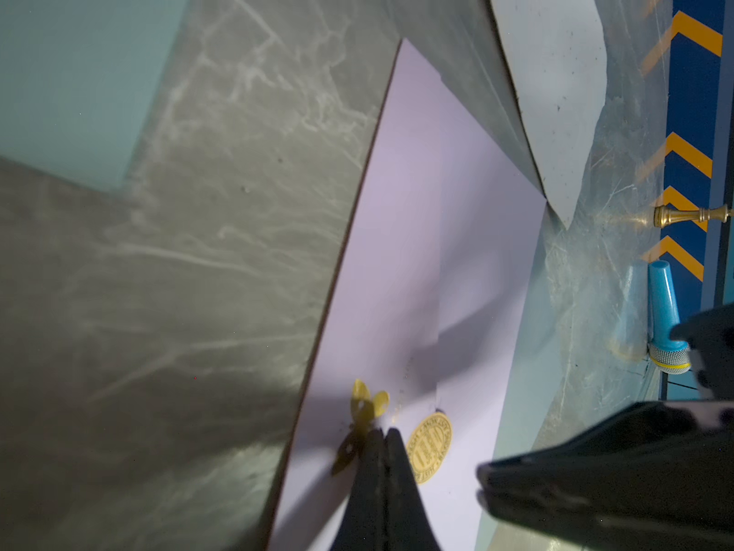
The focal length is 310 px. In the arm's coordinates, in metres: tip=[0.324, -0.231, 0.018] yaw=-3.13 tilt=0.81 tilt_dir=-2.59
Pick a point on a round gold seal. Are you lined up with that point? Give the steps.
Round gold seal: at (428, 448)
Where the gripper would land if it went straight down: (377, 438)
Offset right in the picture ≈ 0.026 m
Offset up in the picture ≈ -0.015 m
Picture right, in the arm's axes = (cos(yaw), sin(yaw)) = (cos(-3.13), sin(-3.13)) = (-1.000, -0.012)
Picture up, in the arm's axes = (-sin(yaw), cos(yaw)) = (0.012, -1.000)
Move = offset right × picture right + offset up × picture up = 0.026 × (-1.000, -0.012) + (-0.015) × (0.012, -1.000) = (-0.026, 0.015) m
Goal = tip + move = (0.324, -0.231) + (-0.026, 0.015) = (0.298, -0.216) m
Distance to move = √((-0.026)² + 0.015²) = 0.030 m
Lined up (within 0.02 m)? 0.030 ≥ 0.02, so no
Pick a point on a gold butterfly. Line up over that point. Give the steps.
Gold butterfly: at (364, 405)
Where the gripper would land if it went straight down: (377, 438)
Offset right in the picture ≈ -0.006 m
Offset up in the picture ≈ 0.013 m
Picture right, in the arm's axes = (cos(yaw), sin(yaw)) = (cos(-3.13), sin(-3.13)) = (-1.000, -0.012)
Picture up, in the arm's axes = (-sin(yaw), cos(yaw)) = (0.012, -1.000)
Move = offset right × picture right + offset up × picture up = -0.006 × (-1.000, -0.012) + 0.013 × (0.012, -1.000) = (0.006, -0.013) m
Goal = tip + move = (0.324, -0.231) + (0.006, -0.013) = (0.330, -0.244) m
Distance to move = √(0.006² + (-0.013)²) = 0.014 m
Lined up before moving (within 0.02 m)? 0.014 < 0.02, so yes
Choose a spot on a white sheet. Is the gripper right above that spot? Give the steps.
White sheet: at (561, 95)
Where the gripper would land if it went straight down: (377, 438)
Offset right in the picture ≈ 0.143 m
Offset up in the picture ≈ 0.137 m
Picture right, in the arm's axes = (cos(yaw), sin(yaw)) = (cos(-3.13), sin(-3.13)) = (-1.000, -0.012)
Picture up, in the arm's axes = (-sin(yaw), cos(yaw)) = (0.012, -1.000)
Move = offset right × picture right + offset up × picture up = 0.143 × (-1.000, -0.012) + 0.137 × (0.012, -1.000) = (-0.141, -0.139) m
Goal = tip + move = (0.324, -0.231) + (-0.141, -0.139) = (0.183, -0.370) m
Distance to move = √((-0.141)² + (-0.139)²) = 0.198 m
Lined up (within 0.02 m)? 0.198 ≥ 0.02, so no
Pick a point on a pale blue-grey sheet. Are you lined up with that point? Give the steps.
Pale blue-grey sheet: at (523, 344)
Where the gripper would land if it went straight down: (377, 438)
Offset right in the picture ≈ 0.104 m
Offset up in the picture ≈ 0.006 m
Picture right, in the arm's axes = (cos(yaw), sin(yaw)) = (cos(-3.13), sin(-3.13)) = (-1.000, -0.012)
Picture up, in the arm's axes = (-sin(yaw), cos(yaw)) = (0.012, -1.000)
Move = offset right × picture right + offset up × picture up = 0.104 × (-1.000, -0.012) + 0.006 × (0.012, -1.000) = (-0.104, -0.007) m
Goal = tip + move = (0.324, -0.231) + (-0.104, -0.007) = (0.220, -0.238) m
Distance to move = √((-0.104)² + (-0.007)²) = 0.104 m
Lined up (within 0.02 m)? 0.104 ≥ 0.02, so no
